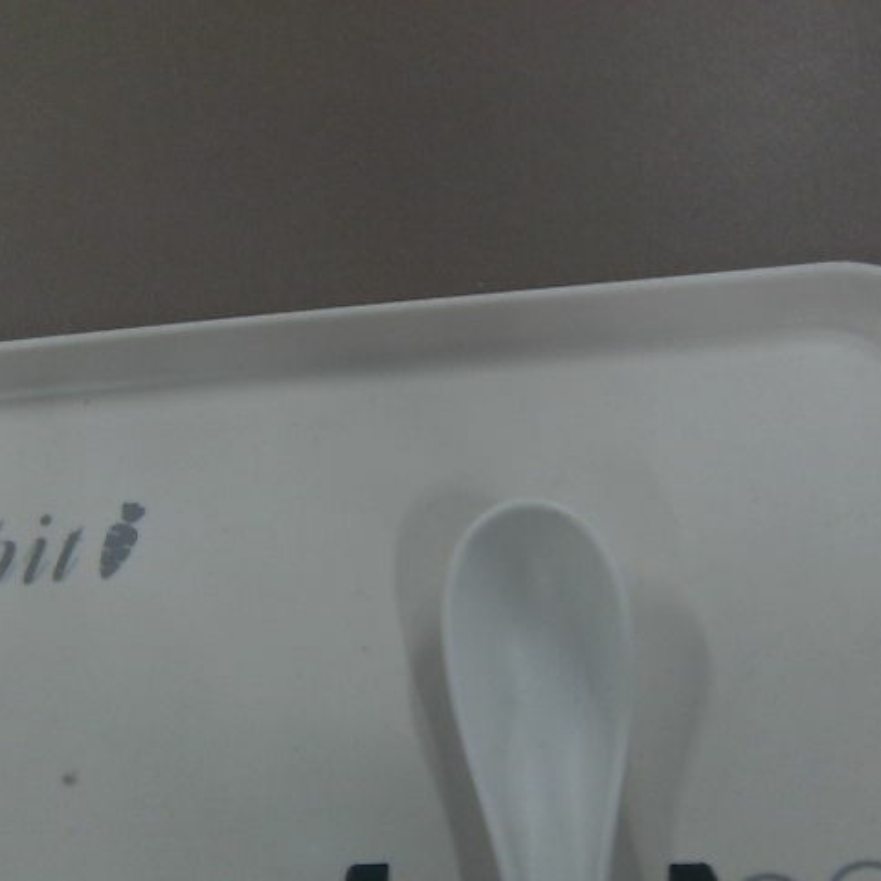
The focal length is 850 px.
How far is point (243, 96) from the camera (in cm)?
22.6
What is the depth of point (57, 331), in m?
0.21
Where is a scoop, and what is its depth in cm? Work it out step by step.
Location: (535, 601)
Edges: (450, 691), (630, 691)
Apparent span = 630 - 450 = 180 px
Actual span ≈ 3.5 cm
Depth = focal length * actual span / apparent span = 850 * 3.5 / 180 = 16.5 cm
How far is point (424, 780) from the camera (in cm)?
16.9
